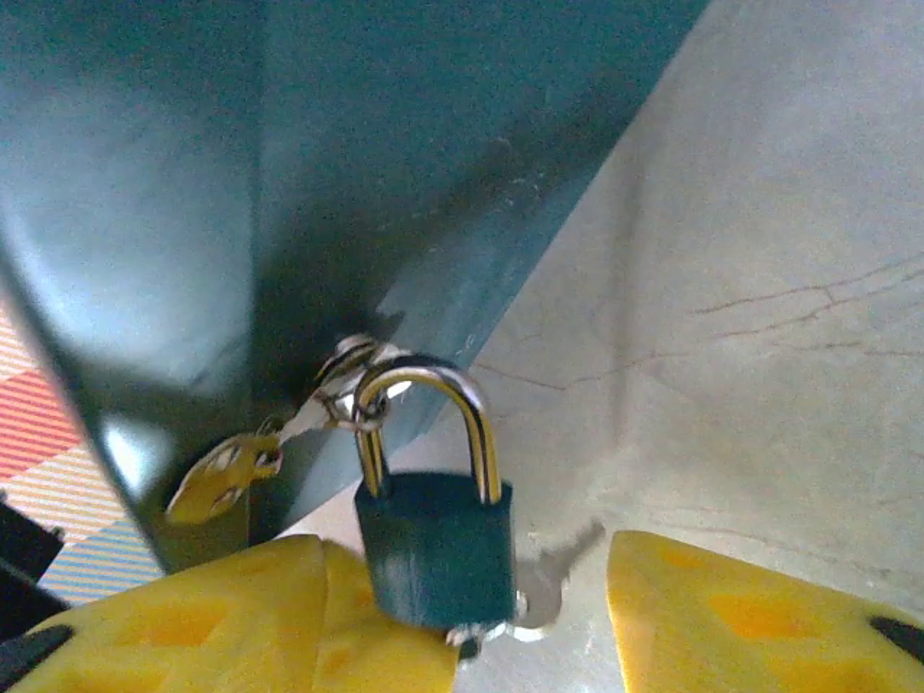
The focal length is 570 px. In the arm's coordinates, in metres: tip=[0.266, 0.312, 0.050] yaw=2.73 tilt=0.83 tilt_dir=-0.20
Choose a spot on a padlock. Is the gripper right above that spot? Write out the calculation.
Padlock: pixel (435, 552)
Spot straight below the gripper: (603, 445)
Error right in the picture ~ -0.001 m
Error up in the picture ~ 0.007 m (measured parallel to the ground, though from here the point appears below the landing spot)
Picture right, in the arm's axes = (cos(yaw), sin(yaw)) = (cos(2.73), sin(2.73)) = (-0.916, 0.400)
Picture up, in the arm's axes = (-sin(yaw), cos(yaw)) = (-0.400, -0.916)
Move = error right * picture right + error up * picture up = -0.001 * (-0.916, 0.400) + 0.007 * (-0.400, -0.916) = (-0.002, -0.007) m
New position = tip + move = (0.266, 0.312) + (-0.002, -0.007) = (0.264, 0.305) m
Distance to move = sqrt((-0.002)**2 + (-0.007)**2) = 0.007 m
Lined up (within 0.02 m)? 0.007 < 0.02, so yes
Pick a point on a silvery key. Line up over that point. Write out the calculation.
Silvery key: pixel (539, 608)
Spot straight below the gripper: (603, 445)
Error right in the picture ~ -0.012 m
Error up in the picture ~ -0.076 m
Picture right, in the arm's axes = (cos(yaw), sin(yaw)) = (cos(2.73), sin(2.73)) = (-0.916, 0.400)
Picture up, in the arm's axes = (-sin(yaw), cos(yaw)) = (-0.400, -0.916)
Move = error right * picture right + error up * picture up = -0.012 * (-0.916, 0.400) + (-0.076) * (-0.400, -0.916) = (0.041, 0.065) m
New position = tip + move = (0.266, 0.312) + (0.041, 0.065) = (0.307, 0.377) m
Distance to move = sqrt(0.041**2 + 0.065**2) = 0.077 m
Already lined up (within 0.02 m)? 0.077 >= 0.02, so no
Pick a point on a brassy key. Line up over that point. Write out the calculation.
Brassy key: pixel (218, 481)
Spot straight below the gripper: (603, 445)
Error right in the picture ~ -0.019 m
Error up in the picture ~ 0.026 m (measured parallel to the ground, though from here the point appears below the landing spot)
Picture right, in the arm's axes = (cos(yaw), sin(yaw)) = (cos(2.73), sin(2.73)) = (-0.916, 0.400)
Picture up, in the arm's axes = (-sin(yaw), cos(yaw)) = (-0.400, -0.916)
Move = error right * picture right + error up * picture up = -0.019 * (-0.916, 0.400) + 0.026 * (-0.400, -0.916) = (0.007, -0.031) m
New position = tip + move = (0.266, 0.312) + (0.007, -0.031) = (0.273, 0.281) m
Distance to move = sqrt(0.007**2 + (-0.031)**2) = 0.032 m
Already lined up (within 0.02 m)? 0.032 >= 0.02, so no
